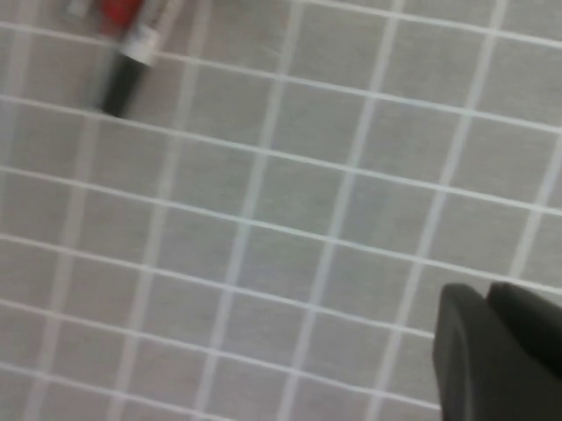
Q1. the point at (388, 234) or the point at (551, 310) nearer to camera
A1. point at (551, 310)

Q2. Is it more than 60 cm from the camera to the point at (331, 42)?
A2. No.

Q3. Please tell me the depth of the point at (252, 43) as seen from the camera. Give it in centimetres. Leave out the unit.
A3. 28.1

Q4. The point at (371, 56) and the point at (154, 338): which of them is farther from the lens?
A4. point at (154, 338)

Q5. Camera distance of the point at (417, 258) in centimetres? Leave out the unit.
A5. 28.6

